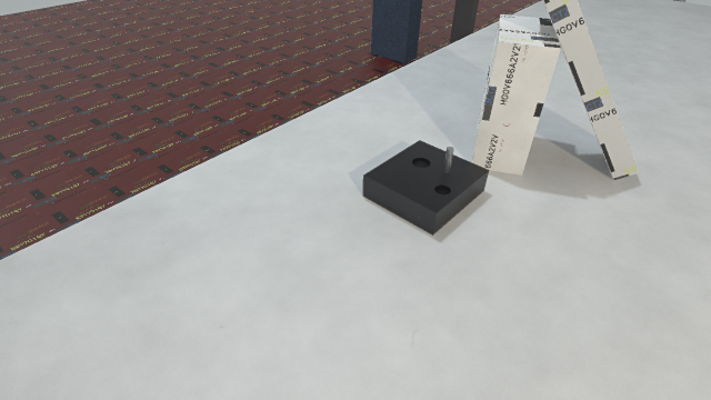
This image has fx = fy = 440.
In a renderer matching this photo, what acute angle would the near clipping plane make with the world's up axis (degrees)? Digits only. 38
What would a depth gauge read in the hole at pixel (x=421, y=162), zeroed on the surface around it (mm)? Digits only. 3
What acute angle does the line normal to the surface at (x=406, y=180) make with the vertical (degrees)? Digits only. 0
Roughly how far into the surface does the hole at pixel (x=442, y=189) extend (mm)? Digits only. 4
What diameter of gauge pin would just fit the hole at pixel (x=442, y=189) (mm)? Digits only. 12
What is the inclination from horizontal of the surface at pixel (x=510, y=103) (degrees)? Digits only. 90
